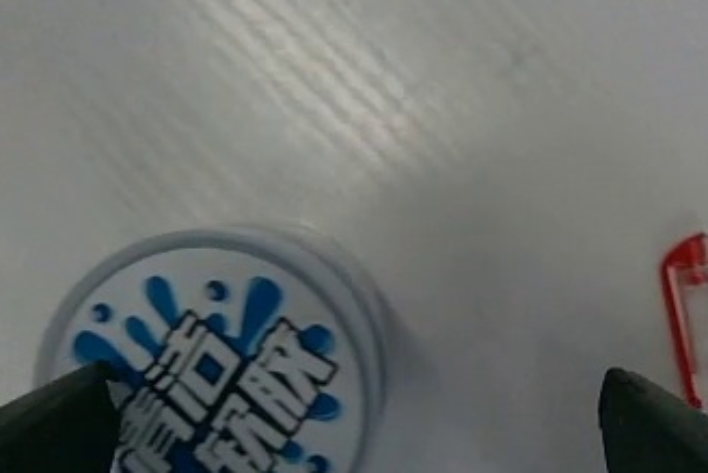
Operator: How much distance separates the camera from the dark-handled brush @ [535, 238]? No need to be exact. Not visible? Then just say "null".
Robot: null
